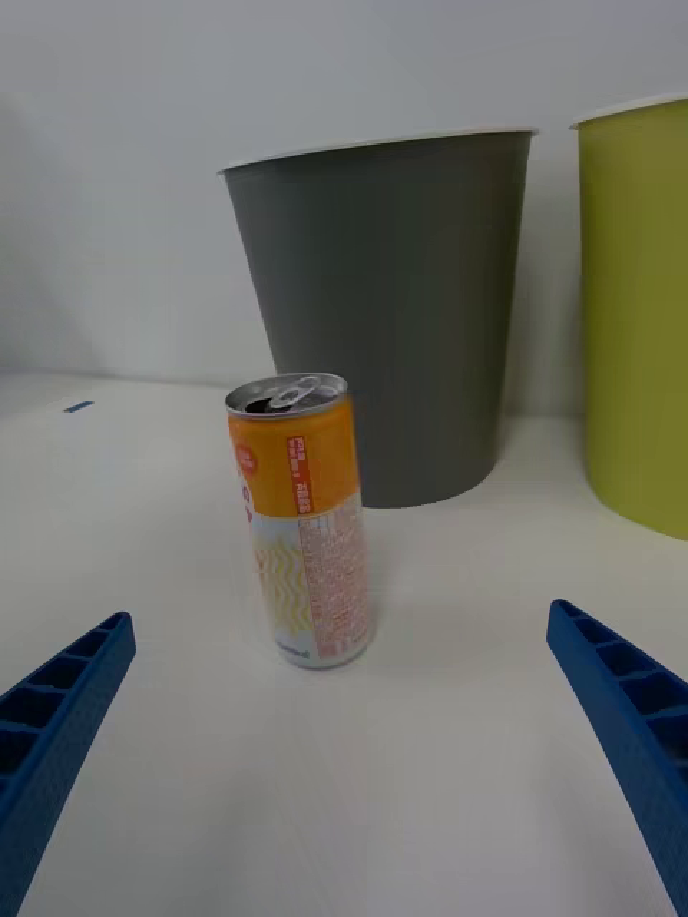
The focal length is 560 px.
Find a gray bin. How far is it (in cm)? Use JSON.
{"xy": [384, 311], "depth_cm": 32.5}
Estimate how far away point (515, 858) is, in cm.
18.7
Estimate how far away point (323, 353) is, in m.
0.350
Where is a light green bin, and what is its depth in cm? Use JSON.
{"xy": [639, 308], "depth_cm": 29.7}
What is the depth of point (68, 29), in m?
0.571
